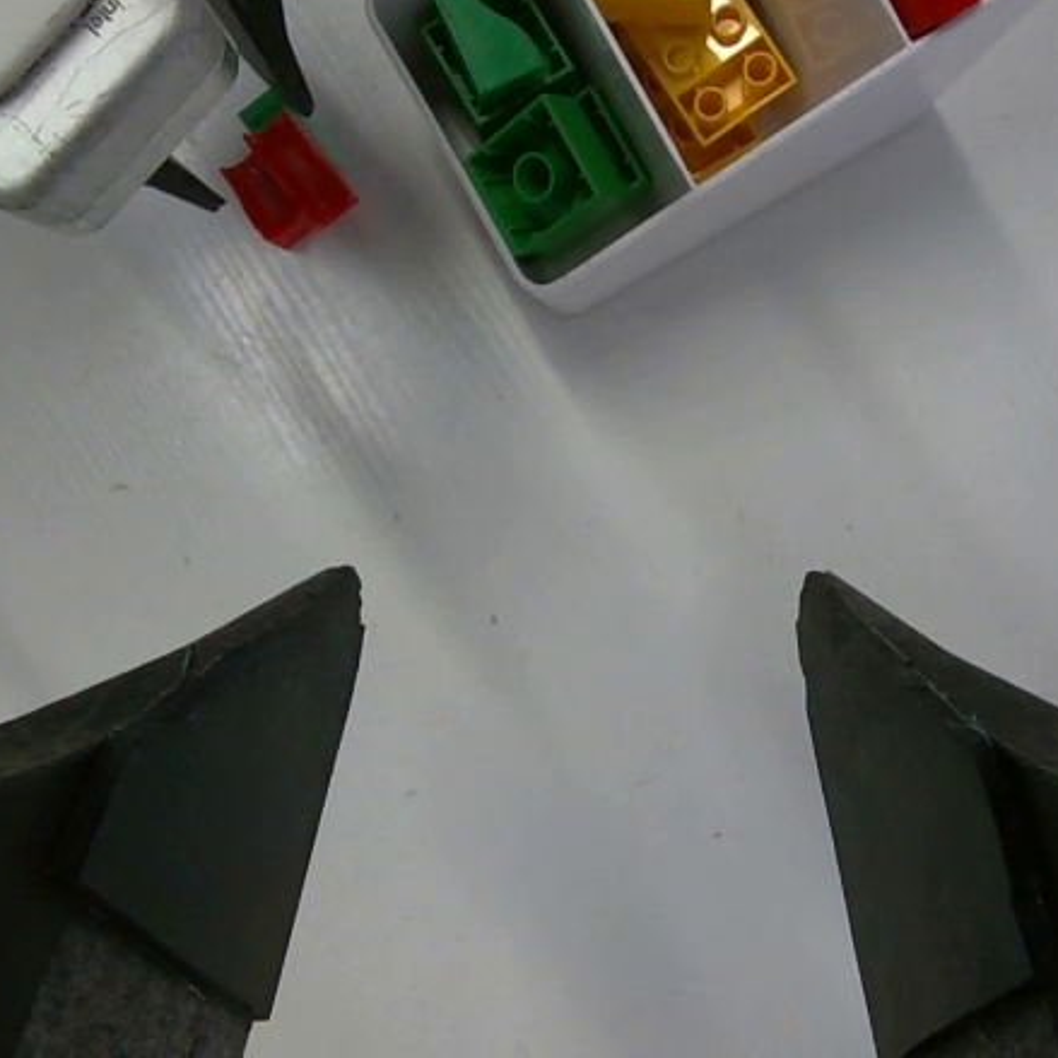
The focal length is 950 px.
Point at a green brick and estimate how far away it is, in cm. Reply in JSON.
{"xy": [555, 172], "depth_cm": 25.7}
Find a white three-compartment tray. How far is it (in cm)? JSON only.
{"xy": [871, 80], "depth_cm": 20.0}
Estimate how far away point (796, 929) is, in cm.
32.4
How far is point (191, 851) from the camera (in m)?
0.091
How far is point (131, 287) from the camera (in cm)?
32.1
